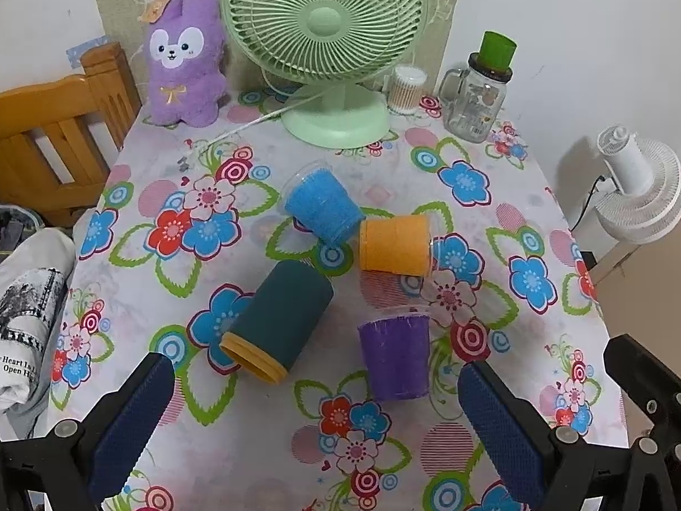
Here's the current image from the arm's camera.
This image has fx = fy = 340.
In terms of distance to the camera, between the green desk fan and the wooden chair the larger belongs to the wooden chair.
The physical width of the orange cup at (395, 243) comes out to 7.4 cm.
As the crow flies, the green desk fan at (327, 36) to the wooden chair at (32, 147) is 72.4 cm.
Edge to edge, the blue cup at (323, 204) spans 8.2 cm.
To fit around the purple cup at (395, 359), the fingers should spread 5.9 cm.
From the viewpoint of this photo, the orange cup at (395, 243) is 34.5 cm away.
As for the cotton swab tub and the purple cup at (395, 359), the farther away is the cotton swab tub.
